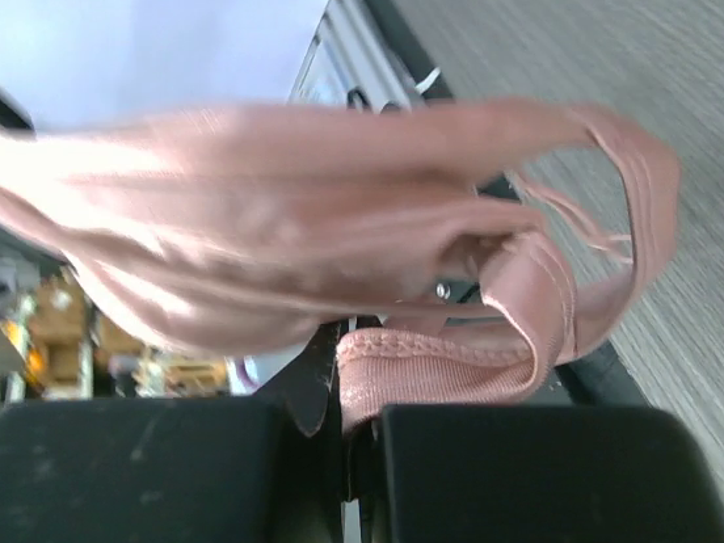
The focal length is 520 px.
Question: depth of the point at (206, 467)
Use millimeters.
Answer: Somewhere near 32 millimeters.

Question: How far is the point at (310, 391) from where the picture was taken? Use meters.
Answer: 0.086 meters or so.

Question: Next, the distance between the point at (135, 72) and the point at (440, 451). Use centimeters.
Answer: Close to 64.9 centimeters.

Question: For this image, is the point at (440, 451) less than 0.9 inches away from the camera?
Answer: no

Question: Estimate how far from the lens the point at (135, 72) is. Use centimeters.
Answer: Estimated at 57.7 centimeters.

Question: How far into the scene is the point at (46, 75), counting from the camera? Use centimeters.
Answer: I'd say 54.9 centimeters.

